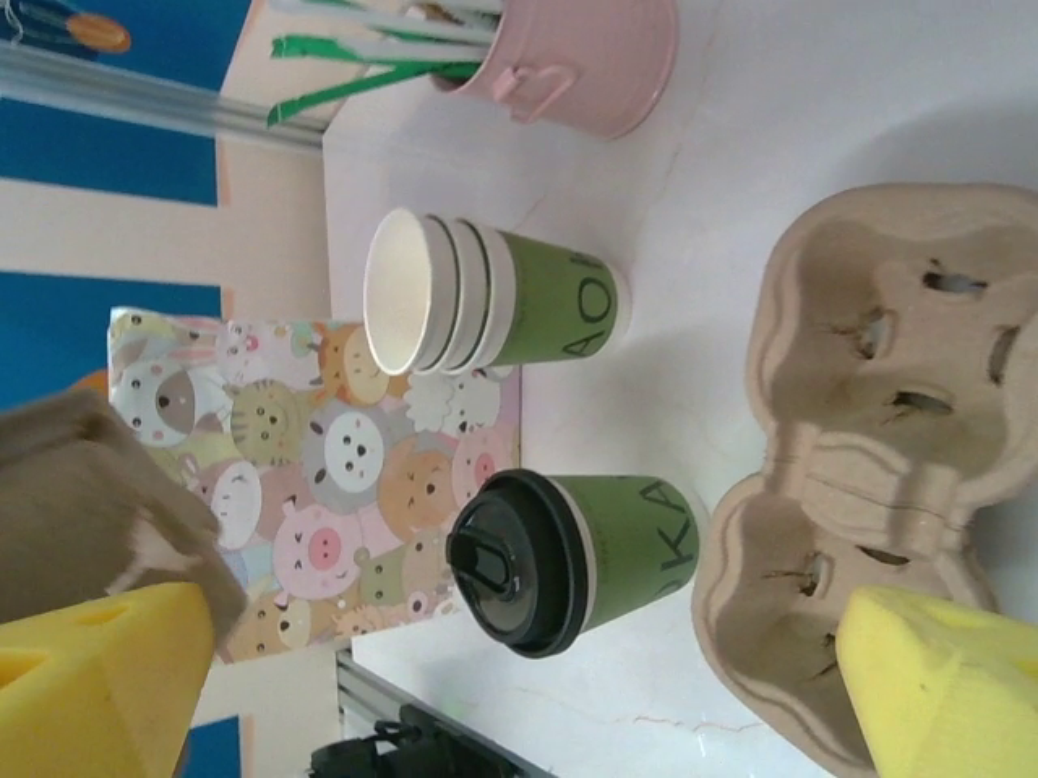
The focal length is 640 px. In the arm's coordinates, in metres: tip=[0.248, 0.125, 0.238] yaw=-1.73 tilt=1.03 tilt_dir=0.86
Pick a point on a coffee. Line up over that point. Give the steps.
Coffee: pixel (625, 553)
Where the gripper would land: (993, 500)
Offset right in the picture ≈ -0.138 m
Offset up in the picture ≈ -0.042 m
Picture right, in the arm's axes = (cos(yaw), sin(yaw)) = (cos(-1.73), sin(-1.73)) = (-0.159, -0.987)
Picture up, in the arm's axes = (-sin(yaw), cos(yaw)) = (0.987, -0.159)
Move = offset right * picture right + offset up * picture up = -0.138 * (-0.159, -0.987) + (-0.042) * (0.987, -0.159) = (-0.020, 0.143) m
New position = tip + move = (0.248, 0.125) + (-0.020, 0.143) = (0.228, 0.268) m
Distance to move = sqrt((-0.020)^2 + 0.143^2) = 0.144 m
Already lined up (within 0.02 m)? 0.144 >= 0.02, so no
